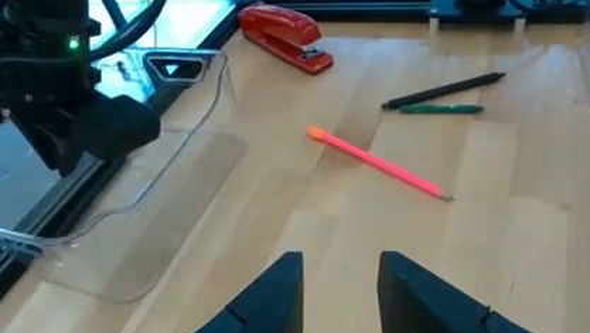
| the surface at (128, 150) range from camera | 35.8cm. |
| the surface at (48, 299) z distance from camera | 42.2cm. |
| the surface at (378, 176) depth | 45.9cm. |
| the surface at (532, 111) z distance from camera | 48.6cm. |
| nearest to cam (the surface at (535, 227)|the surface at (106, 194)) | The surface at (535, 227). |
